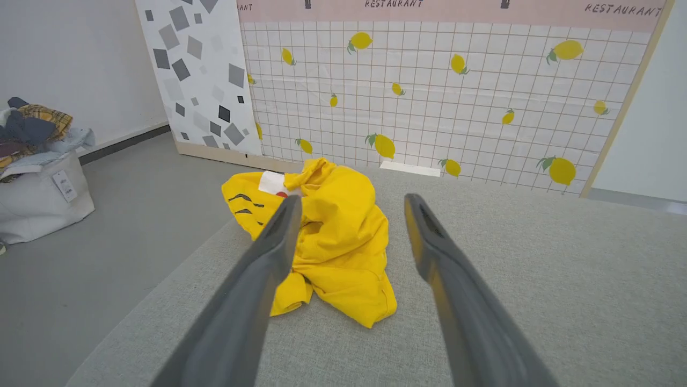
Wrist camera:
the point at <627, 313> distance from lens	0.228 m
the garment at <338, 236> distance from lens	0.262 m
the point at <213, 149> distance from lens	1.333 m
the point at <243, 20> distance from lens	0.944 m
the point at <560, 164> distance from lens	0.823 m
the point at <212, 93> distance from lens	1.152 m
